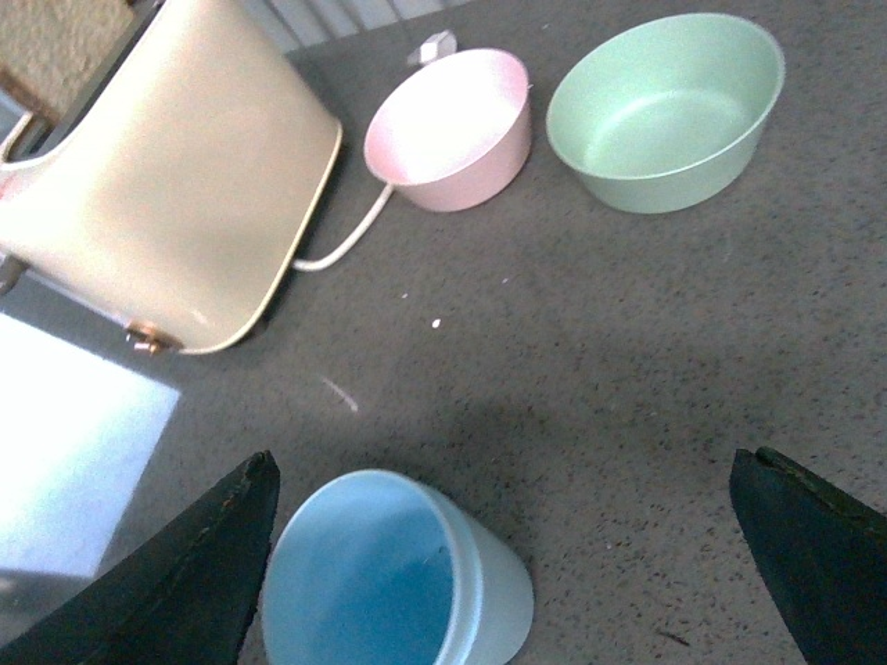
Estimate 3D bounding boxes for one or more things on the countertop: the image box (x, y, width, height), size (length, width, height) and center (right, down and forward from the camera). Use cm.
1. green cup: [546, 14, 238, 199]; [11.6, 11.3, 4.5]; [12.0, -11.8, 30.8] cm

